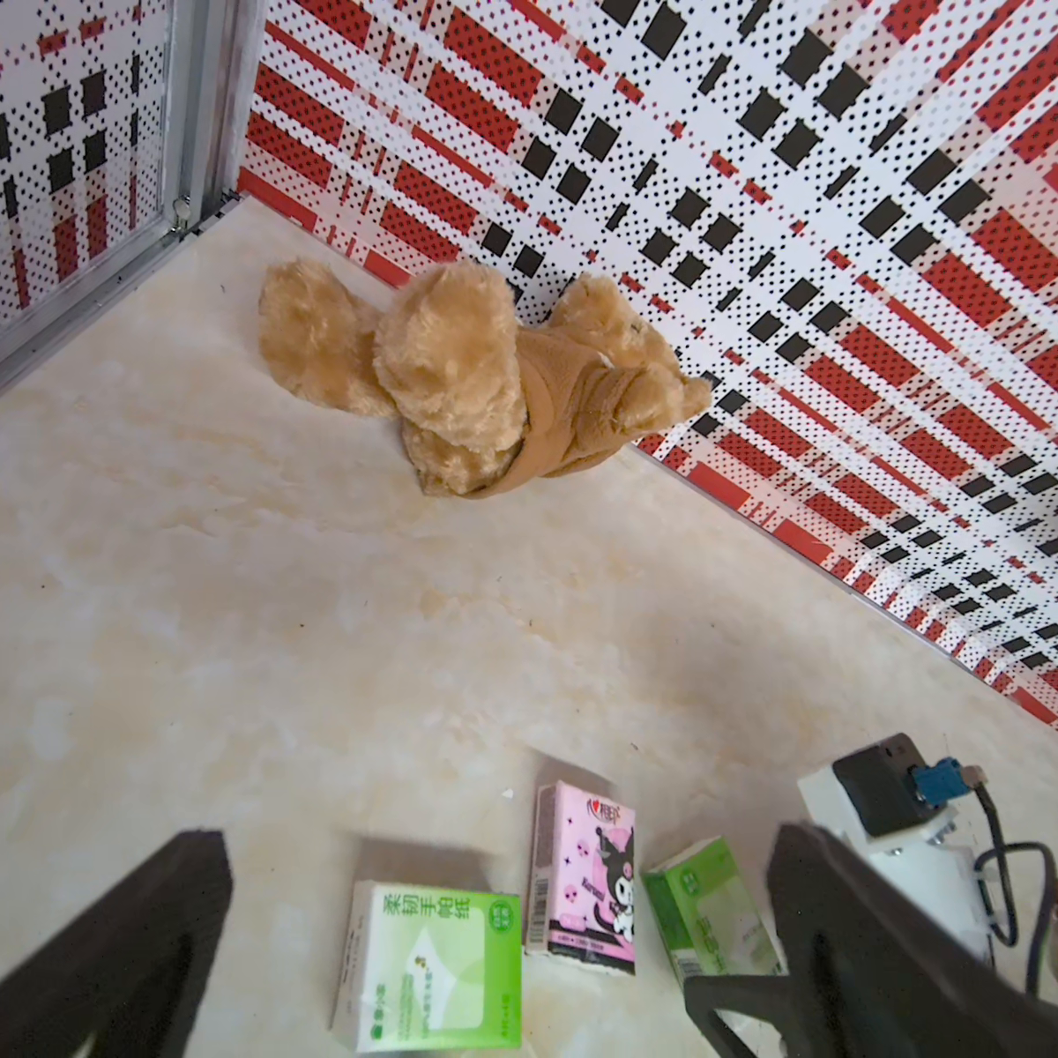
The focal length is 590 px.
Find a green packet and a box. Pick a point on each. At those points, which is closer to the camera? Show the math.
Green packet: pixel (709, 920), depth ≈ 31.9 cm
Box: pixel (432, 964), depth ≈ 24.7 cm
Depths: 24.7 < 31.9
Closer to the camera: box
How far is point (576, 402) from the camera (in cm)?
37.0
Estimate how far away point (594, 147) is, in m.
0.427
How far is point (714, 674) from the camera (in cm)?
45.6
